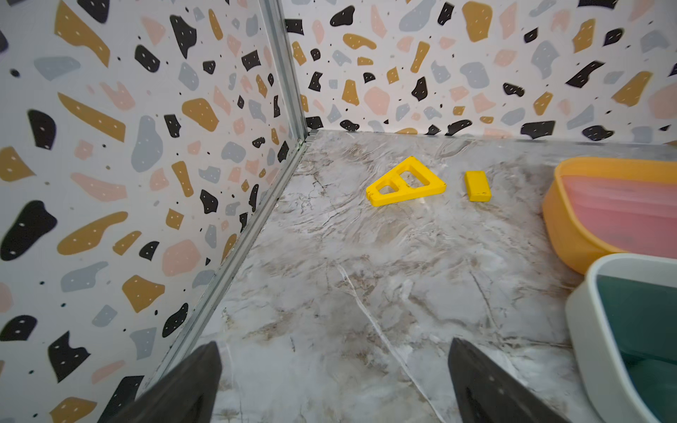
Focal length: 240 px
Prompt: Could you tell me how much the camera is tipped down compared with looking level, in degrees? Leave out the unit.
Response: 47

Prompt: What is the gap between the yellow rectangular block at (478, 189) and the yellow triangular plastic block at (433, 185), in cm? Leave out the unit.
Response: 3.5

